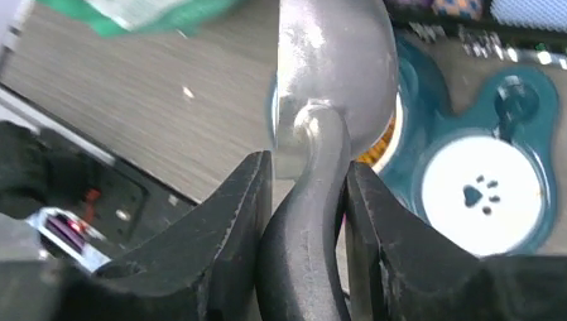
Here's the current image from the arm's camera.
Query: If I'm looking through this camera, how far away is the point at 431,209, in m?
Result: Looks like 0.447 metres.
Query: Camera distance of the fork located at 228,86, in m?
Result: I'd need a view that shows the fork, and this one doesn't.
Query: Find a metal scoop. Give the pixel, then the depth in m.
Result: 327,51, 0.163 metres
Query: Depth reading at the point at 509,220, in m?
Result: The depth is 0.419 metres.
